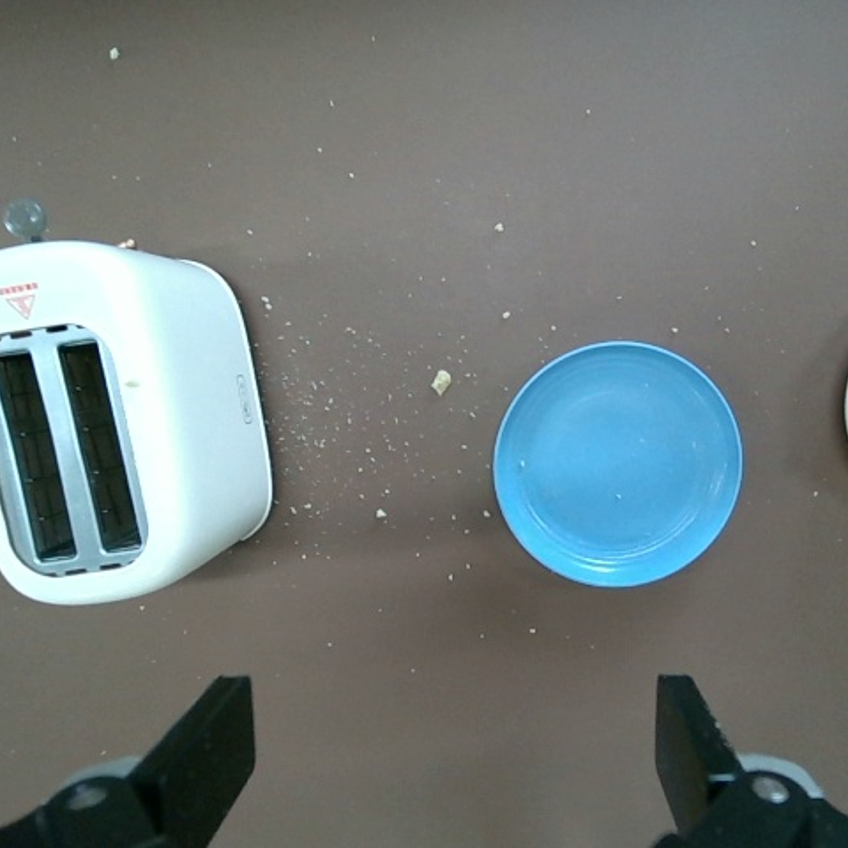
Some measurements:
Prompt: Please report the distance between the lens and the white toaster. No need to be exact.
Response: 43 centimeters

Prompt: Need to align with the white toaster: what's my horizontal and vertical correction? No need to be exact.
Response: left: 24 centimeters, up: 7 centimeters

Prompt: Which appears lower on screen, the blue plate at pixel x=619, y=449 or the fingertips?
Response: the fingertips

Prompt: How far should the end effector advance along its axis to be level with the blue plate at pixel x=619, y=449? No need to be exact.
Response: 40 centimeters

